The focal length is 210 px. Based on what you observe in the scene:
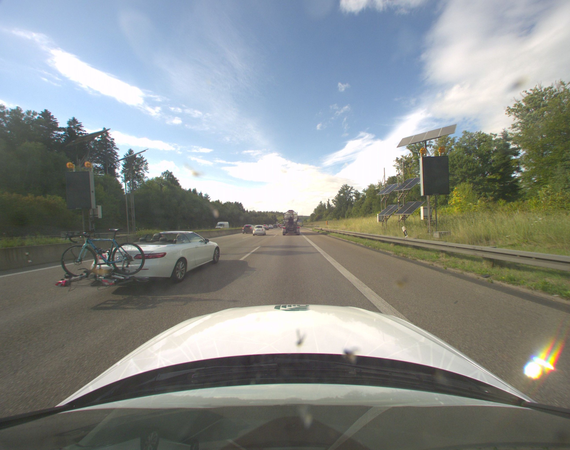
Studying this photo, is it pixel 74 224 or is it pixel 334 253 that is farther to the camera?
pixel 74 224

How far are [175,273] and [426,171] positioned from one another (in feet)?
41.2

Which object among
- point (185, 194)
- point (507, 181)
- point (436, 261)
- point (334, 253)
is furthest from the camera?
point (185, 194)

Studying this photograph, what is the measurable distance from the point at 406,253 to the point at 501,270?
382cm

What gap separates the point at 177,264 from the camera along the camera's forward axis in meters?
5.71

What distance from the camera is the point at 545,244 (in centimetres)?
799

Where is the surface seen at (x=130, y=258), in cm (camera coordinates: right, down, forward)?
(-322, 69, 435)

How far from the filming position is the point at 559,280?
4.59 metres

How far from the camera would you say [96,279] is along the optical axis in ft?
13.2

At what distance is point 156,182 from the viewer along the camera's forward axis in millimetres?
56923

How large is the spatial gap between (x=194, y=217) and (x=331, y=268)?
68.4m

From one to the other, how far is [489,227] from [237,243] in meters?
16.3

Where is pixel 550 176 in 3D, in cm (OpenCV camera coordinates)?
(4092, -729, 3340)

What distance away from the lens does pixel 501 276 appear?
5289mm

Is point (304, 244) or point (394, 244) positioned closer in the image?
point (394, 244)

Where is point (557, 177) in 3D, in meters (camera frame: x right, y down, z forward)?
(38.41, -6.53, 30.49)

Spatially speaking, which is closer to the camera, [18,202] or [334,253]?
[334,253]

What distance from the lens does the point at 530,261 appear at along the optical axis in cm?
498

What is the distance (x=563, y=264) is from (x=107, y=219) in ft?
170

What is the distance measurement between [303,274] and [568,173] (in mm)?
44639

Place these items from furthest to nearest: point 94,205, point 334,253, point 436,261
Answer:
1. point 94,205
2. point 334,253
3. point 436,261

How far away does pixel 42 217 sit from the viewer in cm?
3141

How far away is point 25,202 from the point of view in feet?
95.7
